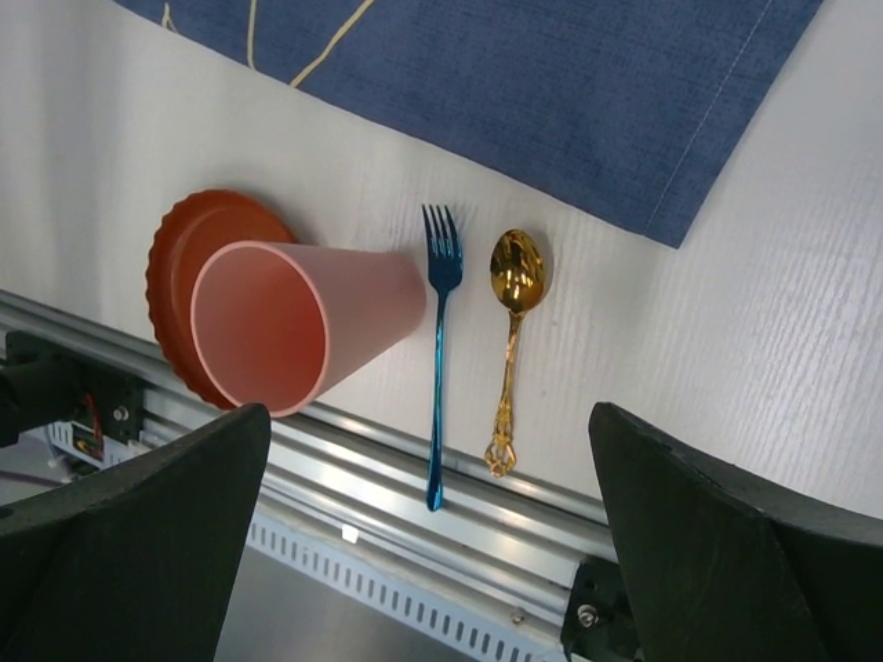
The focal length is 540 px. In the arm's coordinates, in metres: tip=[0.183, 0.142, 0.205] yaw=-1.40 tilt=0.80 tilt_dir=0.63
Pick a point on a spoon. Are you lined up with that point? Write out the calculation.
Spoon: pixel (516, 262)
Spot straight below the gripper: (567, 320)
Gap right in the image ≈ -0.026 m
Gap up in the image ≈ 0.034 m
Image right, in the arm's axes = (cos(yaw), sin(yaw)) = (cos(-1.40), sin(-1.40)) = (0.170, -0.985)
Image up, in the arm's axes = (-sin(yaw), cos(yaw)) = (0.985, 0.170)
Move = gap right × image right + gap up × image up = -0.026 × (0.170, -0.985) + 0.034 × (0.985, 0.170) = (0.029, 0.031) m
New position = tip + move = (0.183, 0.142) + (0.029, 0.031) = (0.212, 0.173) m
Distance to move = √(0.029² + 0.031²) = 0.042 m
Lined up (within 0.02 m)? 0.042 ≥ 0.02, so no
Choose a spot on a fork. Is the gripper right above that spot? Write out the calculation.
Fork: pixel (443, 240)
Spot straight below the gripper: (567, 320)
Gap right in the image ≈ -0.078 m
Gap up in the image ≈ 0.046 m
Image right, in the arm's axes = (cos(yaw), sin(yaw)) = (cos(-1.40), sin(-1.40)) = (0.170, -0.985)
Image up, in the arm's axes = (-sin(yaw), cos(yaw)) = (0.985, 0.170)
Move = gap right × image right + gap up × image up = -0.078 × (0.170, -0.985) + 0.046 × (0.985, 0.170) = (0.032, 0.085) m
New position = tip + move = (0.183, 0.142) + (0.032, 0.085) = (0.215, 0.227) m
Distance to move = √(0.032² + 0.085²) = 0.091 m
Lined up (within 0.02 m)? 0.091 ≥ 0.02, so no
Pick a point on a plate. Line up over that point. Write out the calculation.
Plate: pixel (213, 219)
Spot straight below the gripper: (567, 320)
Gap right in the image ≈ -0.277 m
Gap up in the image ≈ 0.061 m
Image right, in the arm's axes = (cos(yaw), sin(yaw)) = (cos(-1.40), sin(-1.40)) = (0.170, -0.985)
Image up, in the arm's axes = (-sin(yaw), cos(yaw)) = (0.985, 0.170)
Move = gap right × image right + gap up × image up = -0.277 × (0.170, -0.985) + 0.061 × (0.985, 0.170) = (0.013, 0.283) m
New position = tip + move = (0.183, 0.142) + (0.013, 0.283) = (0.196, 0.425) m
Distance to move = √(0.013² + 0.283²) = 0.283 m
Lined up before moving (within 0.02 m)? 0.283 ≥ 0.02, so no
